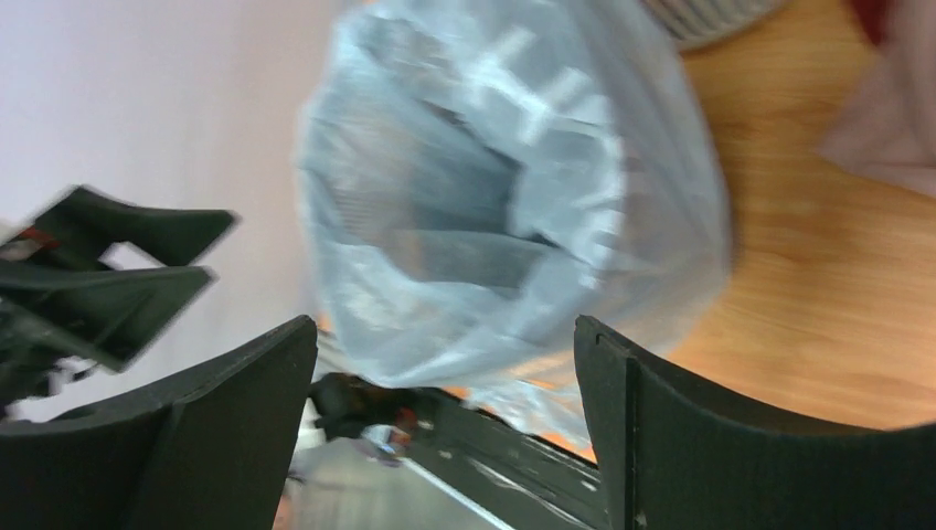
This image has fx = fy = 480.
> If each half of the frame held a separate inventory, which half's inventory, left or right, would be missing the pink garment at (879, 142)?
left
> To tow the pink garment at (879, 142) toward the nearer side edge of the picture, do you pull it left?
no
